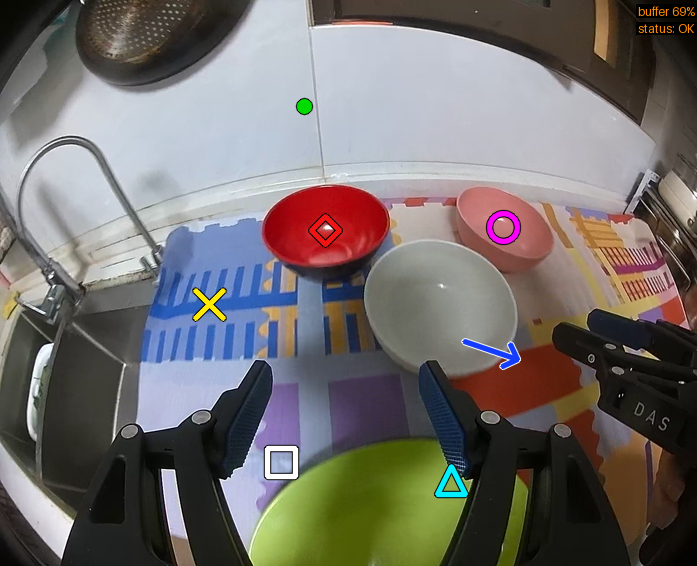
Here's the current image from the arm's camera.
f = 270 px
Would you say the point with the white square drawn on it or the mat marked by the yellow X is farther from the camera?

the mat marked by the yellow X

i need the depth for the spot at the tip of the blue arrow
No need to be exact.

21 cm

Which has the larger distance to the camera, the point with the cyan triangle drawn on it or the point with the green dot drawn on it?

the point with the green dot drawn on it

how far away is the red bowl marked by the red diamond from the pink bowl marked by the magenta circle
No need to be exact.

22 cm

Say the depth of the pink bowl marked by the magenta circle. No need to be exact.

29 cm

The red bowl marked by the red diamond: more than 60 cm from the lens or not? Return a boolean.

false

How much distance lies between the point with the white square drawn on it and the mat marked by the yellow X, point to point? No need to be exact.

18 cm

